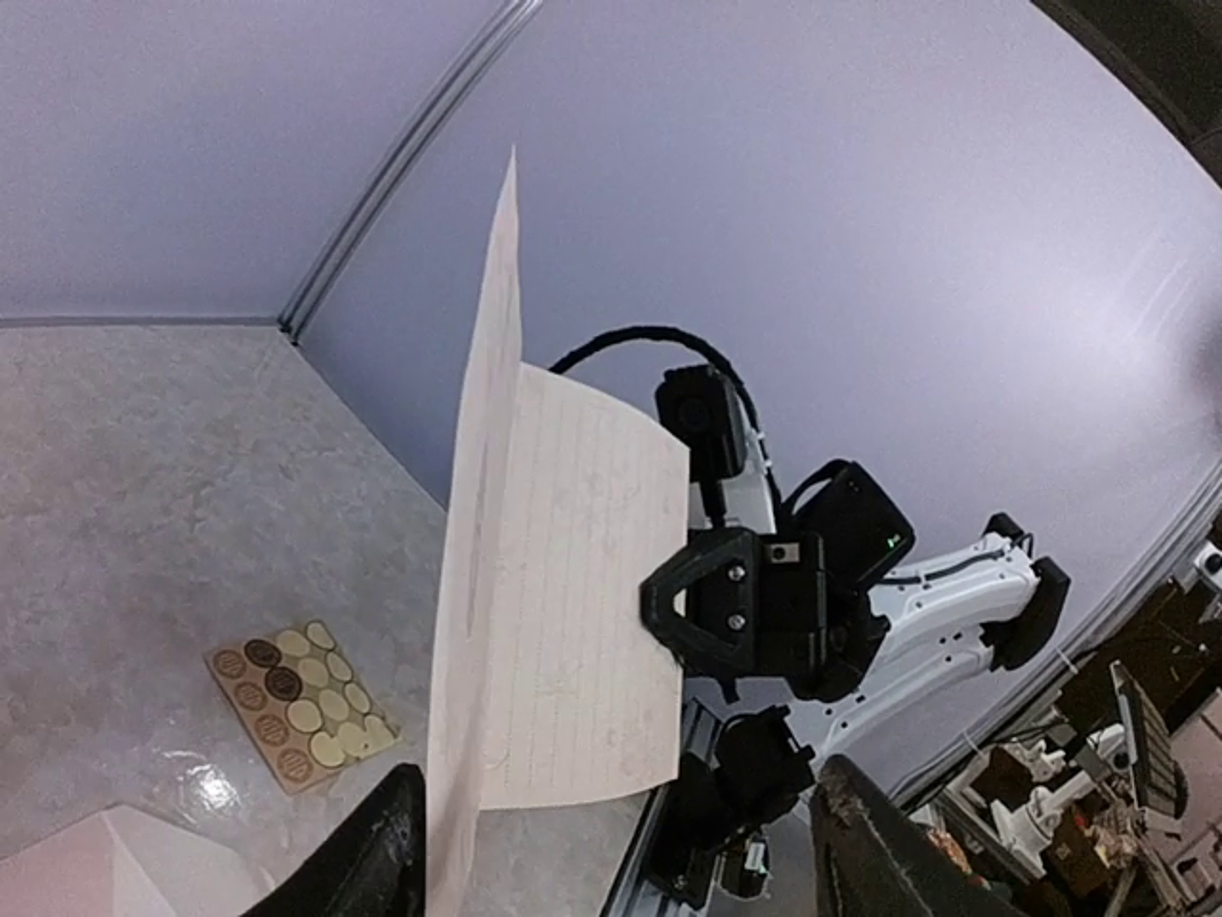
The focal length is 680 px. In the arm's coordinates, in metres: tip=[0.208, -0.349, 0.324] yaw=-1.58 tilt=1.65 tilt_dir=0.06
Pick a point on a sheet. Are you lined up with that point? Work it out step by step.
Sheet: at (587, 692)
Going straight down, the gripper lands: below the picture
Gap right in the picture ≈ 0.034 m
Gap up in the picture ≈ 0.104 m
Picture right, in the arm's axes = (cos(yaw), sin(yaw)) = (cos(-1.58), sin(-1.58)) = (-0.009, -1.000)
Picture up, in the arm's axes = (-sin(yaw), cos(yaw)) = (1.000, -0.009)
Move = gap right × picture right + gap up × picture up = 0.034 × (-0.009, -1.000) + 0.104 × (1.000, -0.009) = (0.104, -0.035) m
Target = tip + move = (0.208, -0.349) + (0.104, -0.035) = (0.312, -0.384) m
Distance to move = √(0.104² + (-0.035)²) = 0.110 m
Lined up (within 0.02 m)? 0.110 ≥ 0.02, so no
